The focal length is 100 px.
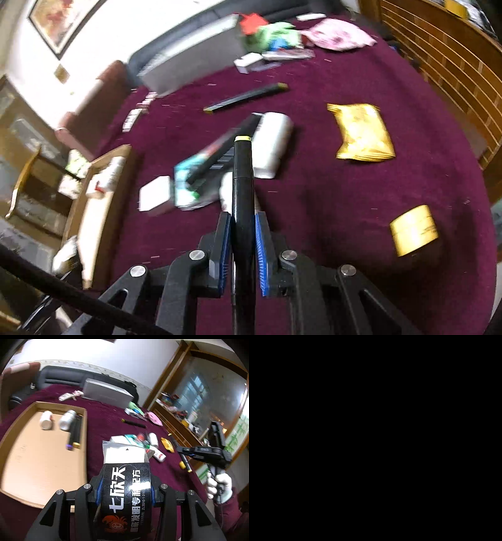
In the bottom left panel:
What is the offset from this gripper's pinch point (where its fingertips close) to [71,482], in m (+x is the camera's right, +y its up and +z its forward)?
(-0.098, -0.035, 0.013)

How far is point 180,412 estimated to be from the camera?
1106 millimetres

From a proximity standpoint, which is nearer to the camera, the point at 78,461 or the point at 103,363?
the point at 78,461

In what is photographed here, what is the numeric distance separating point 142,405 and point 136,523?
82.13 inches

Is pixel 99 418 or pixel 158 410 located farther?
pixel 158 410

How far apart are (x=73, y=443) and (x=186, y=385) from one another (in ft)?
5.890

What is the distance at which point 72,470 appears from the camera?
161mm

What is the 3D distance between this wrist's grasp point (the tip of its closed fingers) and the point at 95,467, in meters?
0.093

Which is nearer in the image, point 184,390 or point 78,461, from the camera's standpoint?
point 78,461

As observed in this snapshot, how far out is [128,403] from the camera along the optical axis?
53.4cm

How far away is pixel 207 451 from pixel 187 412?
1.239 metres

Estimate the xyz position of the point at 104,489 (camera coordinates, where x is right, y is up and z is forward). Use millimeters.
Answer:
(-18, -40, 77)

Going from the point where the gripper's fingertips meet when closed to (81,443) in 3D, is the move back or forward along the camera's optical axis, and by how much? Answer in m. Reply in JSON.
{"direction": "forward", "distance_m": 0.056}

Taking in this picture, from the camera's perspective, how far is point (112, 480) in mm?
82

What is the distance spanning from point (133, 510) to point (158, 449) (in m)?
0.359

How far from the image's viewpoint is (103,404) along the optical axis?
0.468 m

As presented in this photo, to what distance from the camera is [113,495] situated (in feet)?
0.239

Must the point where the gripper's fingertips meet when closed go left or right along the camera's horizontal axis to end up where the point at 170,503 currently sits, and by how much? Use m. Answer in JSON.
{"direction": "right", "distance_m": 0.033}

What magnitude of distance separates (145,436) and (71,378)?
1.373 m

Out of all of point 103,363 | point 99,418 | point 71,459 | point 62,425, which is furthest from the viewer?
point 103,363

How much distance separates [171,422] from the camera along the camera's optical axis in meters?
1.123

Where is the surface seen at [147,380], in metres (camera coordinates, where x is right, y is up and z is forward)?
(0.449, 1.298, 1.581)

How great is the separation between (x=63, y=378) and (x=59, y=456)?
4.673 feet

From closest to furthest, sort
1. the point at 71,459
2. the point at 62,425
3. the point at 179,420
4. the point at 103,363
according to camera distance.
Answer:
the point at 71,459 < the point at 62,425 < the point at 179,420 < the point at 103,363

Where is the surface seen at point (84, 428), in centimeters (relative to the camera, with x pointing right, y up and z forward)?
(-9.9, 3.8, 21.8)

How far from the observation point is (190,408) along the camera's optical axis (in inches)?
42.54

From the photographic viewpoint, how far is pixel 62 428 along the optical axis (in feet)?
0.686
